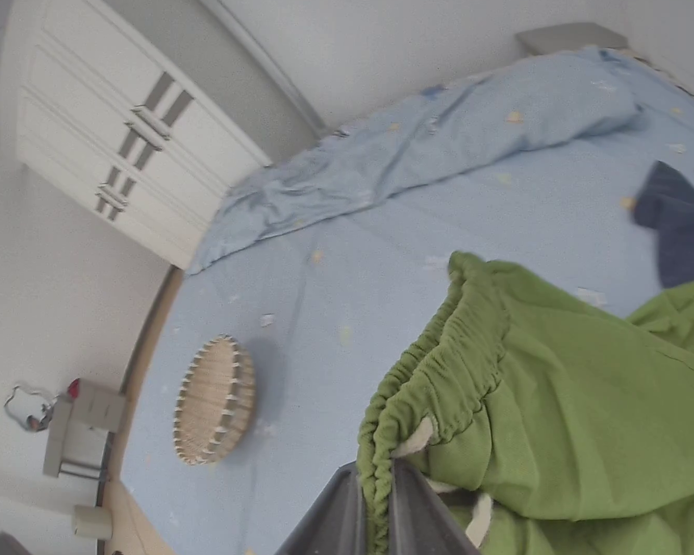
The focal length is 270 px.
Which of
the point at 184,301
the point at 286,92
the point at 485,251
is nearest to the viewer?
the point at 485,251

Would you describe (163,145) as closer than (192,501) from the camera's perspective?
No

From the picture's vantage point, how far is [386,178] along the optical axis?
60.1cm

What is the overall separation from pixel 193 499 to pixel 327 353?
1.567ft

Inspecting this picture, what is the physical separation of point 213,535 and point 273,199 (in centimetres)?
89.9

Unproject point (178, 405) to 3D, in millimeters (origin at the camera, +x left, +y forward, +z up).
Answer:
(408, 536, -285)

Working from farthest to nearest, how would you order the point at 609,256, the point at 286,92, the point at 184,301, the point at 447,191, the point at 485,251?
the point at 286,92
the point at 184,301
the point at 447,191
the point at 485,251
the point at 609,256

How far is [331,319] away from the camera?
1.621 ft

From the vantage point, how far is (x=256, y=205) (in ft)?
2.905

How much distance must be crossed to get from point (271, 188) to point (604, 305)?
0.923 m

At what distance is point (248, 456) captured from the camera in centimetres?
42.1

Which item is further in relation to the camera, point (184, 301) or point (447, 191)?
point (184, 301)

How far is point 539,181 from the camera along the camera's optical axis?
402 millimetres

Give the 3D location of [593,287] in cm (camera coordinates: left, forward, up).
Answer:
(-31.4, 26.6, 0.0)

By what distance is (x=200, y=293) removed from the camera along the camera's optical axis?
0.982 metres

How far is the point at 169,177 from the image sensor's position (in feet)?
4.513

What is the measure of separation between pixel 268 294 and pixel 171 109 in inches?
42.43

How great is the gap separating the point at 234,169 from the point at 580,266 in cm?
145.2

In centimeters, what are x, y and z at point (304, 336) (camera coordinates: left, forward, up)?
(8.4, 51.0, -11.2)

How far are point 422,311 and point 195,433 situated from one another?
0.568m

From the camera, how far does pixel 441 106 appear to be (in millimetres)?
584

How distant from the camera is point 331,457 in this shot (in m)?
0.337

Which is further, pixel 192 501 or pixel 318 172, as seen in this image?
pixel 318 172
